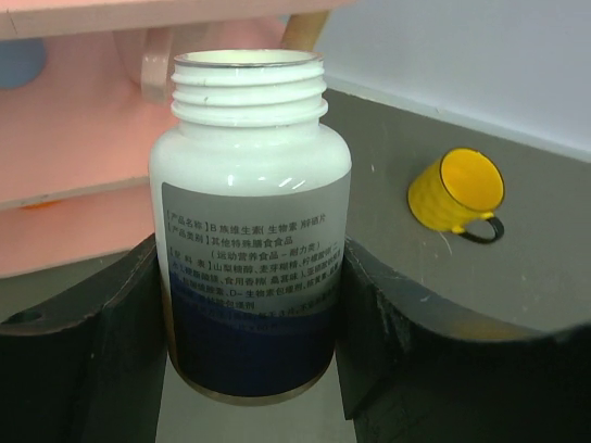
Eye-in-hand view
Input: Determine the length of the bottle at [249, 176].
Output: 90 mm
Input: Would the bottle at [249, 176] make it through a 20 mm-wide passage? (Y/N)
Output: N
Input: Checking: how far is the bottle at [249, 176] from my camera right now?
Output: 88 mm
